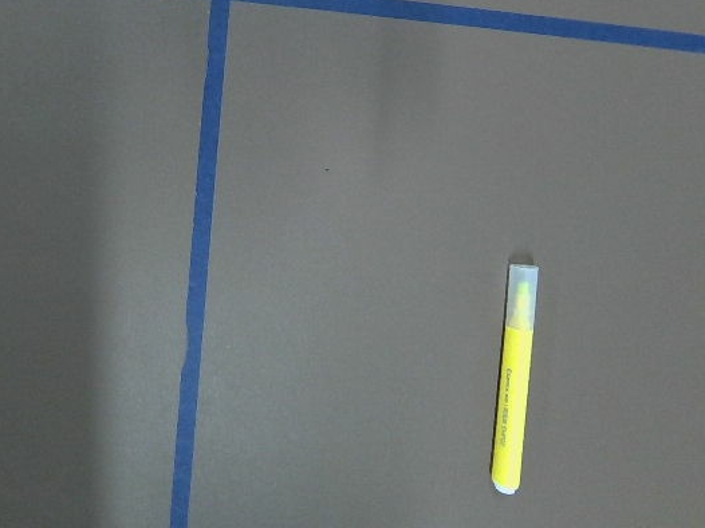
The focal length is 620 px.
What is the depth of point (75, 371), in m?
0.34
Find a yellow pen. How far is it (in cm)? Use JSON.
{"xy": [515, 381], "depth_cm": 35.9}
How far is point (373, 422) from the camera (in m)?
0.36
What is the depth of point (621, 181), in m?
0.36
